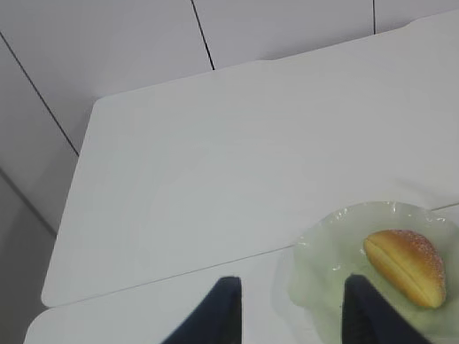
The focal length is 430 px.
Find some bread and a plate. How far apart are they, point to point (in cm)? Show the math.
Bread: at (403, 255), depth: about 49.8 cm
Plate: at (329, 253), depth: about 56.3 cm
Gap in the image plane: about 7.8 cm
Depth gap = 56.3 - 49.8 = 6.5 cm
Total distance = sqrt(gap in the image plane^2 + depth gap^2) = sqrt(7.8^2 + 6.5^2) = 10.2 cm
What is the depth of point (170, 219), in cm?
70.0
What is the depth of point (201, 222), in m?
0.682
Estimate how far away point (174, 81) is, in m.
1.041
